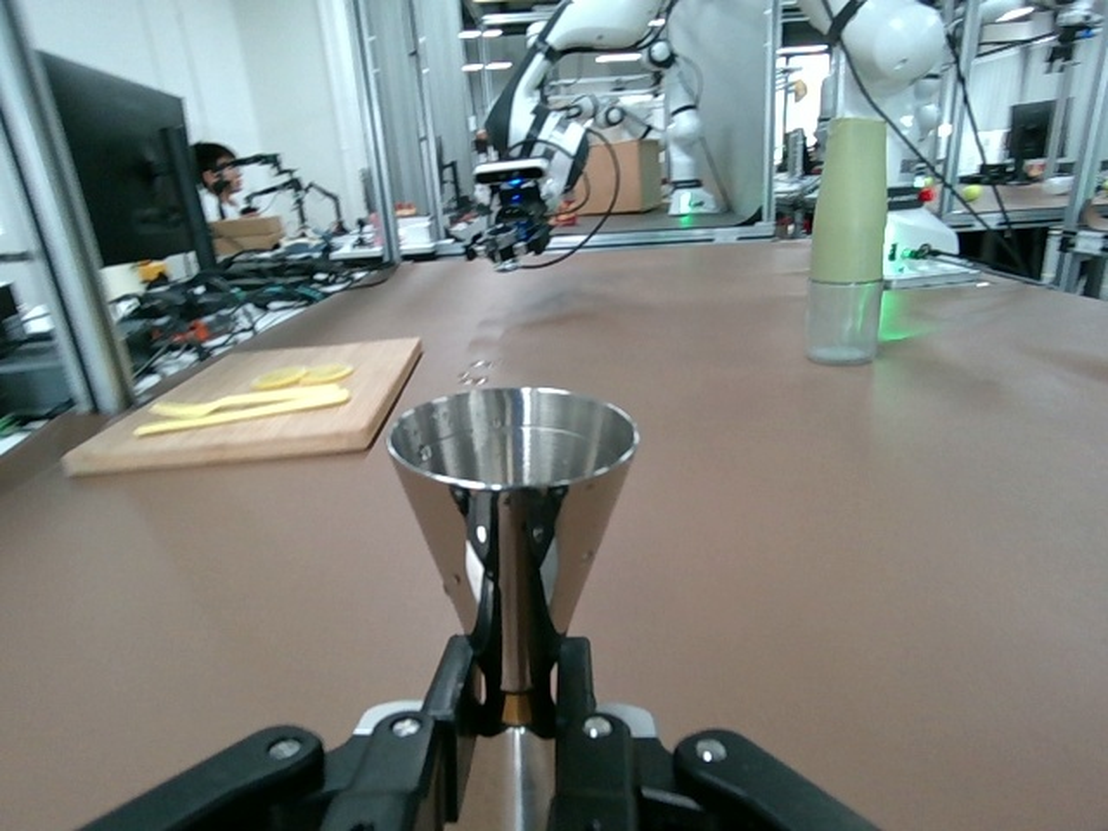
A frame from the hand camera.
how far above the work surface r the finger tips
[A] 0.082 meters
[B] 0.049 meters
A

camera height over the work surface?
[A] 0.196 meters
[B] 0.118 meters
A

